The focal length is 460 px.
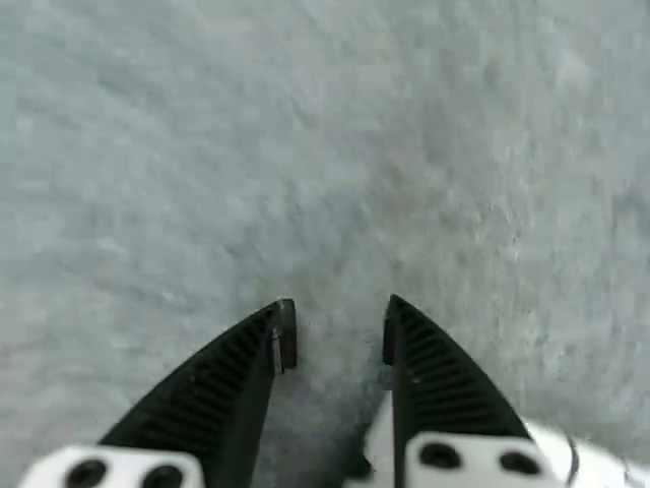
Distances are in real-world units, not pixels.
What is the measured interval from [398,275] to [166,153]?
82 millimetres

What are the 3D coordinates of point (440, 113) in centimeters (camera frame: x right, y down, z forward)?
(4.3, -4.3, 15.9)

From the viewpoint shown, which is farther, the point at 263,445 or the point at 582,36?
the point at 582,36

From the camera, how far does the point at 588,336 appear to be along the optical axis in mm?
182

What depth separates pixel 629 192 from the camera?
18.8cm

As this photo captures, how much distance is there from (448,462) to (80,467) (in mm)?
59

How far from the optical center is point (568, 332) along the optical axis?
0.179m

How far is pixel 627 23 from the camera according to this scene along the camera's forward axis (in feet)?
0.616

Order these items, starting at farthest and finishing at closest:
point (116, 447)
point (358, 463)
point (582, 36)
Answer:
point (582, 36) > point (358, 463) > point (116, 447)

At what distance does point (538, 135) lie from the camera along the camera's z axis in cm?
17.3

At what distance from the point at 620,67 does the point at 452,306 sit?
4.80 inches

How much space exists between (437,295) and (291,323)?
0.061 meters

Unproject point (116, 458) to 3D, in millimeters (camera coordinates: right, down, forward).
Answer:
(-31, 35, 73)

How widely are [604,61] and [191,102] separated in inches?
6.38

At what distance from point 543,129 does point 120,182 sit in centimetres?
14.9

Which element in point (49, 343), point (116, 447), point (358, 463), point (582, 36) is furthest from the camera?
point (582, 36)

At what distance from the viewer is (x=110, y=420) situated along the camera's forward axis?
0.126 meters

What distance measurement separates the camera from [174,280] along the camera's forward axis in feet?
0.427

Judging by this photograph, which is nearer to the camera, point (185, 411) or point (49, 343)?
point (185, 411)

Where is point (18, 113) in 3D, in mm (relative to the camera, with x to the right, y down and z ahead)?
(-75, -32, 118)

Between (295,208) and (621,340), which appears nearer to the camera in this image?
(295,208)

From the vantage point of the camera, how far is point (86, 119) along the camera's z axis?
123mm

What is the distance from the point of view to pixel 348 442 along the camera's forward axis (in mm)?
150
